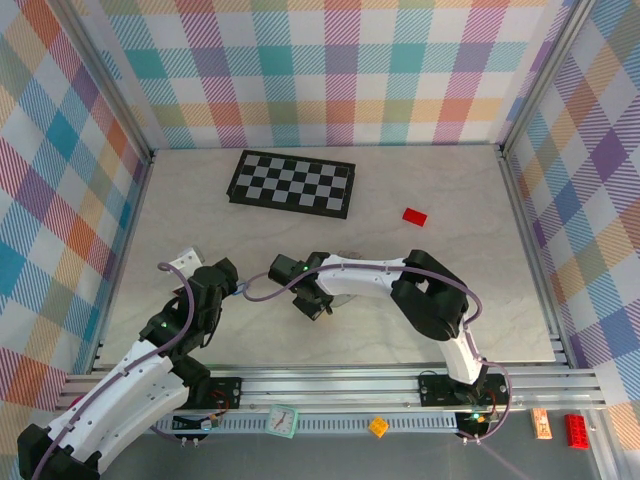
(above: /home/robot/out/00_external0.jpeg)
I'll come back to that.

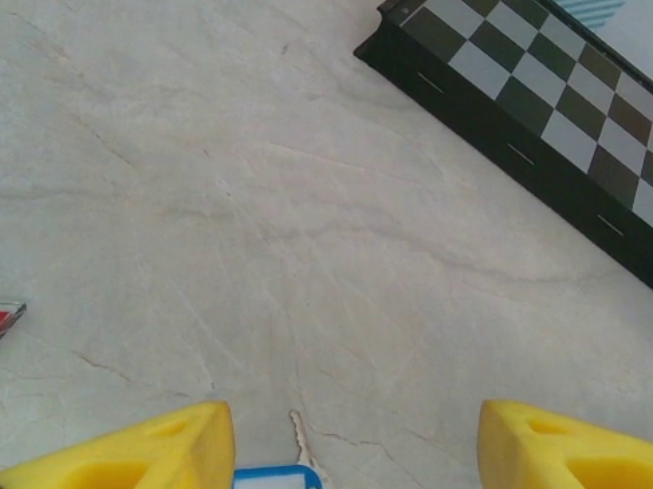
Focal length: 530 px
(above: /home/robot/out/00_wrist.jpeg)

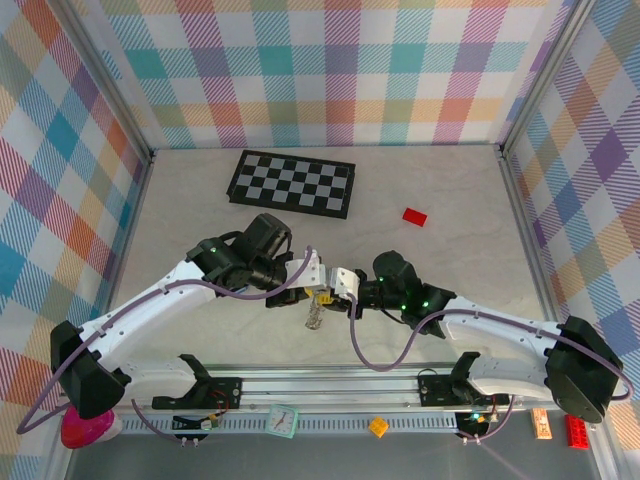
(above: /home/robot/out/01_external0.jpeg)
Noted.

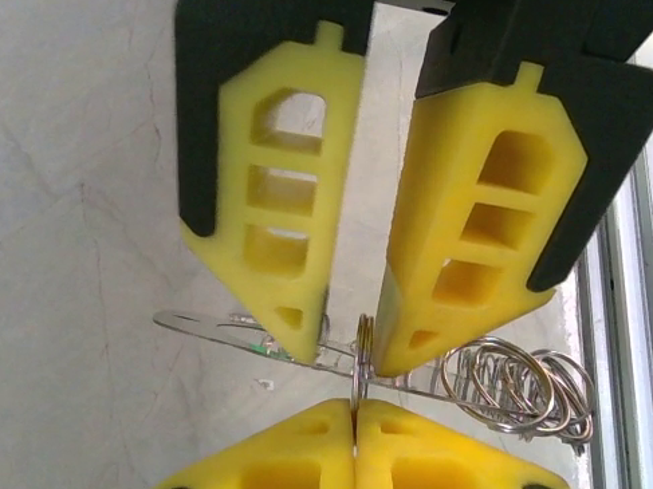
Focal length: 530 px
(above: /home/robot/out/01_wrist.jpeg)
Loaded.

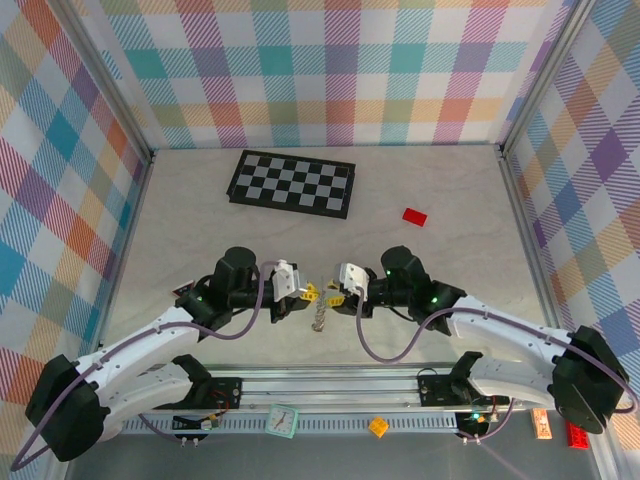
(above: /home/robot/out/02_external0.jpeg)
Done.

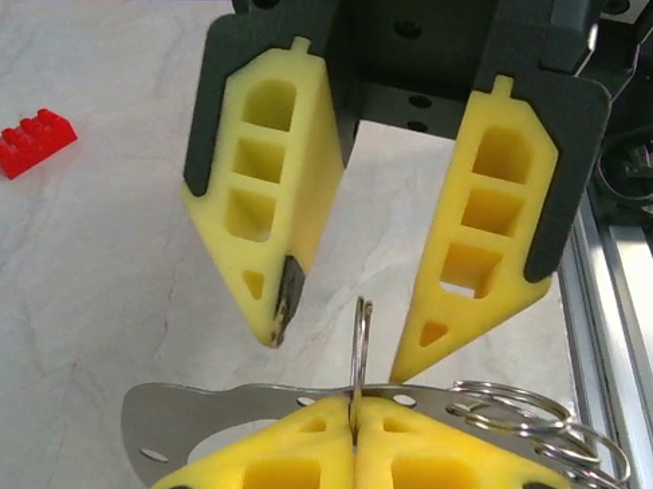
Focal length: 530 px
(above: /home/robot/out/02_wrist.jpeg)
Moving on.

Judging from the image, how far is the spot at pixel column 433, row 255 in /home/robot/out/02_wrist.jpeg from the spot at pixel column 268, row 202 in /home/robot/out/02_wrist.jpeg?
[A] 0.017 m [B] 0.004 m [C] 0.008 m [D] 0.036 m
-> D
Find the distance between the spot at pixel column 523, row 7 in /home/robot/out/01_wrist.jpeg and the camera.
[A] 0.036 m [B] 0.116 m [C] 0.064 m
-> C
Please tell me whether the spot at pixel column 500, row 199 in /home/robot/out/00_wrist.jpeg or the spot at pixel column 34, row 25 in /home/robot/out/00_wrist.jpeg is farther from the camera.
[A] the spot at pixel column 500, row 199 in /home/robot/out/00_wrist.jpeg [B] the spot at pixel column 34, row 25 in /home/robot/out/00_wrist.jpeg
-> A
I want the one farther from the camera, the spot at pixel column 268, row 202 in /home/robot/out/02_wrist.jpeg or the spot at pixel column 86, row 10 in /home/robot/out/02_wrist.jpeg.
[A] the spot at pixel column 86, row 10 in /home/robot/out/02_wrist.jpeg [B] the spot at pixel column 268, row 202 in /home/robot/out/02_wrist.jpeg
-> A
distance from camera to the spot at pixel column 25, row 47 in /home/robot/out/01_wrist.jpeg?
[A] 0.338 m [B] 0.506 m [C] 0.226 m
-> A
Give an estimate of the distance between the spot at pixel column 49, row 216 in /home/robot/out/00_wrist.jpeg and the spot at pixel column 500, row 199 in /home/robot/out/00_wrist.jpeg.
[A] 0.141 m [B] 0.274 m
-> B
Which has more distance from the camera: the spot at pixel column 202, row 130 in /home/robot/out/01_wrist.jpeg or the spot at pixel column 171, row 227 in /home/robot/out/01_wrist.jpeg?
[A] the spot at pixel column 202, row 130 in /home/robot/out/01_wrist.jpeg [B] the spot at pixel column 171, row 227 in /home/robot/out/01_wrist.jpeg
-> B
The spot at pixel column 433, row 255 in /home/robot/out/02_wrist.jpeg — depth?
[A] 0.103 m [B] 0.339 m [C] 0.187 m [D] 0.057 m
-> A
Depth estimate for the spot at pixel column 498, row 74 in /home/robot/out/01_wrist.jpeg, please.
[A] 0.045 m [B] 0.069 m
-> B
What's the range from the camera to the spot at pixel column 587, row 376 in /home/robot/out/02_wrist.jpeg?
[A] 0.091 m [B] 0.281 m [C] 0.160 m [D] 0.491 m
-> B
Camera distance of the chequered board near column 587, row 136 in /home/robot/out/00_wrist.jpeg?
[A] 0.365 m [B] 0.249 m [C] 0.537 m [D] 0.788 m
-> A
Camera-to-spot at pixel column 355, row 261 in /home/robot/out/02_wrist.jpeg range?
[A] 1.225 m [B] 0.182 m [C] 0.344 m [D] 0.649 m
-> C
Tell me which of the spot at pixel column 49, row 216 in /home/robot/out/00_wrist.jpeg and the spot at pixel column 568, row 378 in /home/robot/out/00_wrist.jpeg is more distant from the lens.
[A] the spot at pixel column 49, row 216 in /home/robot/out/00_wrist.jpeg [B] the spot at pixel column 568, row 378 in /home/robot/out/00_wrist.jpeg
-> B
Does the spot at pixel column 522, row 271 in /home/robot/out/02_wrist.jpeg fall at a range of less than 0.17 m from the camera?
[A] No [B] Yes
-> B
